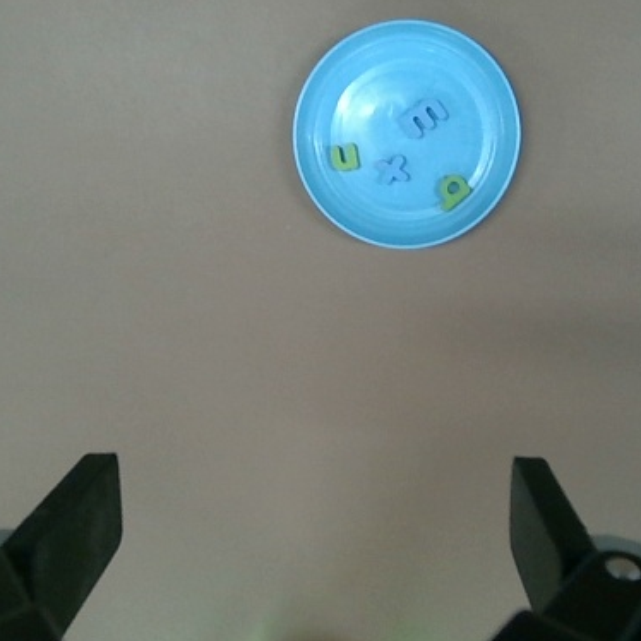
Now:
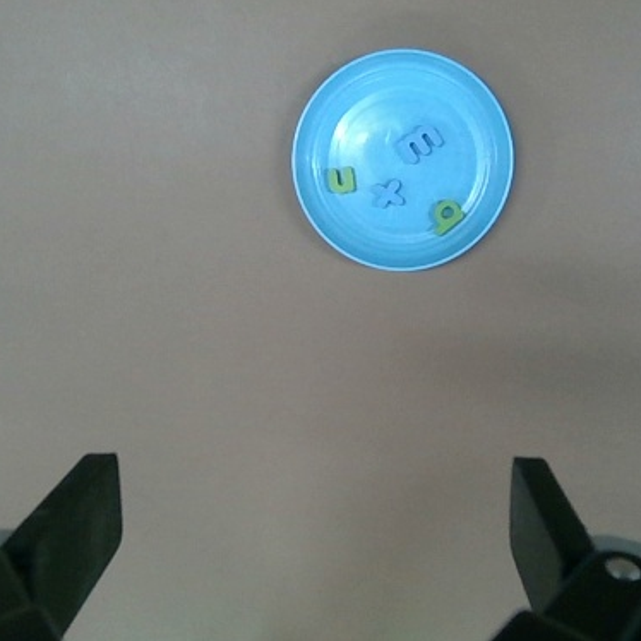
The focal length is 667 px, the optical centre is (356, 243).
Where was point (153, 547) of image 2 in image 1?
[167, 528]
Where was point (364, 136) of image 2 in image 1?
[366, 111]
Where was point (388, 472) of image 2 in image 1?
[399, 451]
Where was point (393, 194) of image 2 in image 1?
[397, 170]
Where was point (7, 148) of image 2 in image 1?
[6, 134]
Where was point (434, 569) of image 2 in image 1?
[448, 547]
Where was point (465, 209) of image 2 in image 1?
[471, 184]
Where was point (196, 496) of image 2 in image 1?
[208, 477]
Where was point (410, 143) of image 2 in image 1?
[413, 117]
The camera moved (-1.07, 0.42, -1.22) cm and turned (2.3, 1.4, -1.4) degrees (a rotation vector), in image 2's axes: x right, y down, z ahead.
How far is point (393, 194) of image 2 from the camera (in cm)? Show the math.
Match in image 1: (397, 170)
Lens distortion: small
Without the rotation = (397, 170) rotated by (-2.3, -1.4, 1.4) degrees = (382, 198)
Disparity in x = 382 − 393 = -11 px
Pixels from centre = 382 − 356 = 26 px
Depth = (focal length × move right − pixels from centre × move ahead) ÷ disparity = (667 × (-1.07) − 26 × (-1.22)) ÷ (-11) = (-713.69 − (-31.72)) ÷ (-11) = -681.97 ÷ (-11) = 62.0 cm
